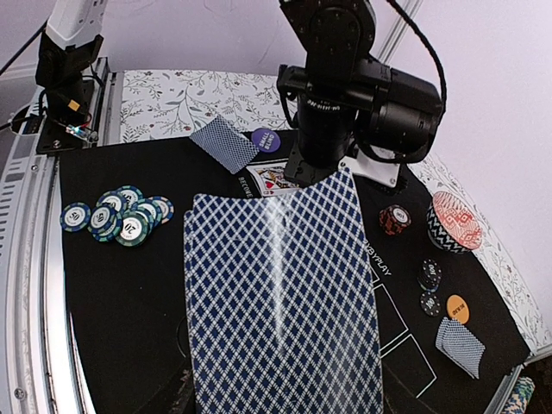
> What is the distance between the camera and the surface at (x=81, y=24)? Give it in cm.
~25.1 centimetres
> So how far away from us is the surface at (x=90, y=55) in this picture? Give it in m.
~0.307 metres
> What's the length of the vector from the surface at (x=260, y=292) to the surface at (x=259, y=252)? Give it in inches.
~0.5 inches
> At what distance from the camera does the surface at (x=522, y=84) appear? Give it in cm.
~43.2 centimetres
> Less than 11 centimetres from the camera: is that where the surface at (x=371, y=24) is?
no
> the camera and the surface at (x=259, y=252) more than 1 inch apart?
yes
